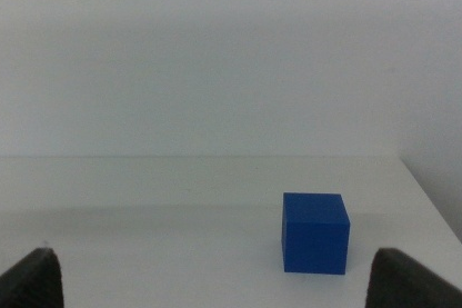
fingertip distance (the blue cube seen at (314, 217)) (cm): 31
